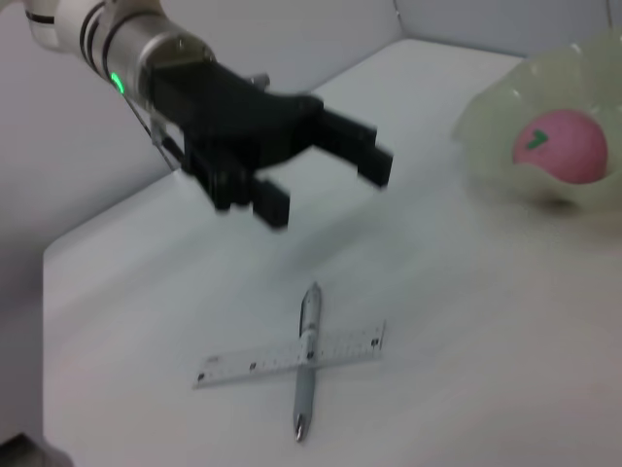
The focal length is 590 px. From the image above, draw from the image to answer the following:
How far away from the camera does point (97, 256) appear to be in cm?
70.5

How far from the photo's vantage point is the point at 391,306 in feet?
1.408

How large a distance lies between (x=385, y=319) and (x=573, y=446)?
155mm

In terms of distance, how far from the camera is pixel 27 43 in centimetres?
71.4

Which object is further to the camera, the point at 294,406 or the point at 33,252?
the point at 33,252

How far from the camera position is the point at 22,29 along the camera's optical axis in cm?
70.7

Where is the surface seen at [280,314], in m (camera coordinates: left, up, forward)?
(0.030, -0.065, 0.475)

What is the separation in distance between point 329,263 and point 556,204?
0.606ft

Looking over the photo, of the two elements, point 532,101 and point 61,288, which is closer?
point 532,101

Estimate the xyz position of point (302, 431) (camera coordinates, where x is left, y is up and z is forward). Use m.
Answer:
(0.009, -0.122, 0.366)

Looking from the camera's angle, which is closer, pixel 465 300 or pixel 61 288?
pixel 465 300

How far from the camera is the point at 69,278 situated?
689 millimetres

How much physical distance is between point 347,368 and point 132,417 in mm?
174

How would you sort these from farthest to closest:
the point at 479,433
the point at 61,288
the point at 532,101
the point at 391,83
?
the point at 391,83 > the point at 61,288 > the point at 532,101 > the point at 479,433

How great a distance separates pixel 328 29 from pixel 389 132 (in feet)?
0.918

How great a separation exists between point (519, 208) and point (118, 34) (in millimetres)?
318

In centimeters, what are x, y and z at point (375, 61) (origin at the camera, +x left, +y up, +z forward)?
(-8.4, 25.2, 86.1)

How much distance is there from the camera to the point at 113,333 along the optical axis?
0.555m

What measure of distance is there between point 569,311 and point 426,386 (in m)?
0.098

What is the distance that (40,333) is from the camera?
840mm

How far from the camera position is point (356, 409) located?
0.368m

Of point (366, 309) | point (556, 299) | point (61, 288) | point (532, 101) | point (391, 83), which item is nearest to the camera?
point (556, 299)

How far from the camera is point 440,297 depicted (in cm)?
41.7
